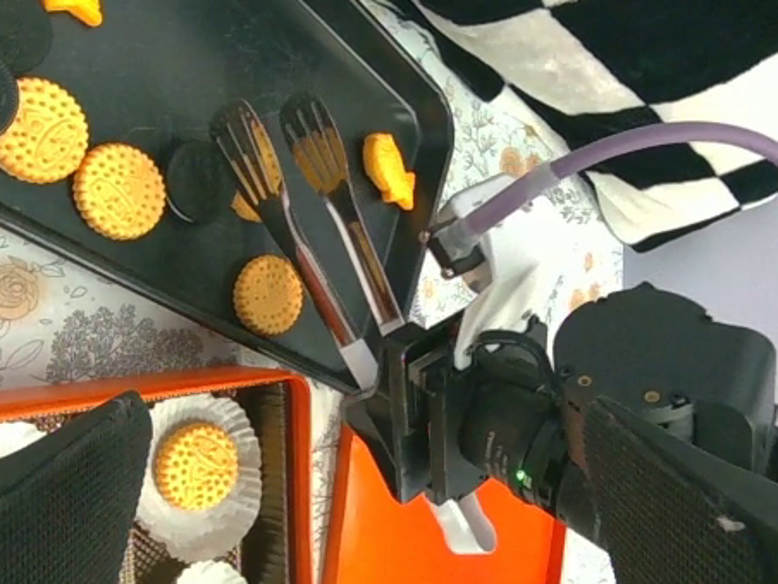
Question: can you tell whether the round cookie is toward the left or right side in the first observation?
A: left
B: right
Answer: A

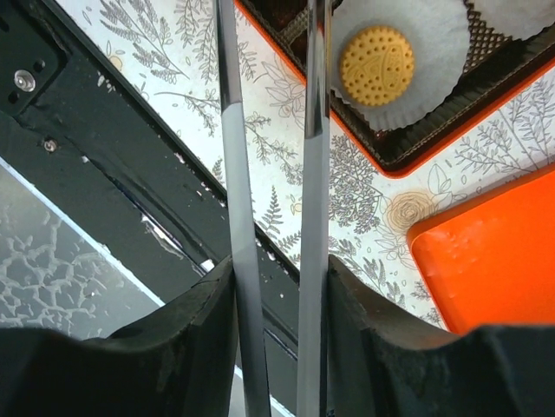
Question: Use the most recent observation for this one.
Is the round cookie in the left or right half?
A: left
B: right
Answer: B

